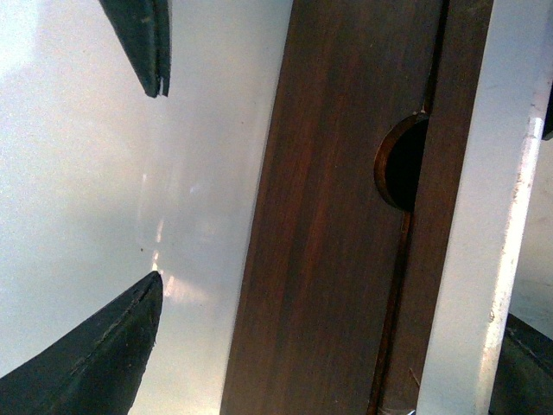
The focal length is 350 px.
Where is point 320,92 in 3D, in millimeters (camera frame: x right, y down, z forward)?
(23, -65, 186)

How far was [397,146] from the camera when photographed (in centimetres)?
14.0

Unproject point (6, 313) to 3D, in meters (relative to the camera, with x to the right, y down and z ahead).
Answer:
(-0.127, 0.048, 0.160)

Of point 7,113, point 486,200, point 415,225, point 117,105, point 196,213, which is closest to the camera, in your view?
point 486,200

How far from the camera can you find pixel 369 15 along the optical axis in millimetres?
161

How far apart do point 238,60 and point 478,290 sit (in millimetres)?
188

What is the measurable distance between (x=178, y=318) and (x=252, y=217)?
0.258 ft

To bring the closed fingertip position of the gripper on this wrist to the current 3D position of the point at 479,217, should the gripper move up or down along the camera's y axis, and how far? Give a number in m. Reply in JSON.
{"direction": "up", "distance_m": 0.021}

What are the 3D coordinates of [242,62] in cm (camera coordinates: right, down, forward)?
(-2.1, -9.3, 21.5)

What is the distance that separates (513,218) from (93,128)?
0.18 meters

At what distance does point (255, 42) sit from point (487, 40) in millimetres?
162

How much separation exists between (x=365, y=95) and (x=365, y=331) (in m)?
0.10

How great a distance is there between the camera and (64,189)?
0.550ft

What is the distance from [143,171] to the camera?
0.19 metres

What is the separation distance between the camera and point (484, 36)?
8.6 centimetres

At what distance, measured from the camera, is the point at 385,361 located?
12.6cm

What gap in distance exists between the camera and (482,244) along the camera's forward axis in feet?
0.26

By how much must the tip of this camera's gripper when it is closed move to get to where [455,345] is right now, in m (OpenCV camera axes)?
(0.034, 0.009, -0.020)

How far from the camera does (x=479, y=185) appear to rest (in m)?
0.08

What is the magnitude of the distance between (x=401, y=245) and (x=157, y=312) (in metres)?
0.09

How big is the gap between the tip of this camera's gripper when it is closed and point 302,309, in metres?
0.07

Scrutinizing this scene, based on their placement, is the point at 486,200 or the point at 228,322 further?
the point at 228,322

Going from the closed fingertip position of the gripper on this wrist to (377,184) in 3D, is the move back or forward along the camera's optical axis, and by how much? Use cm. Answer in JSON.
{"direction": "forward", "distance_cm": 4.3}

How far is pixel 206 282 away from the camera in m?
0.22

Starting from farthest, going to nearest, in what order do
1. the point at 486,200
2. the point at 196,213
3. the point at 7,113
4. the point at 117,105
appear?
1. the point at 196,213
2. the point at 117,105
3. the point at 7,113
4. the point at 486,200

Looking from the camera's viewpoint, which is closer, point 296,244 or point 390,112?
point 390,112
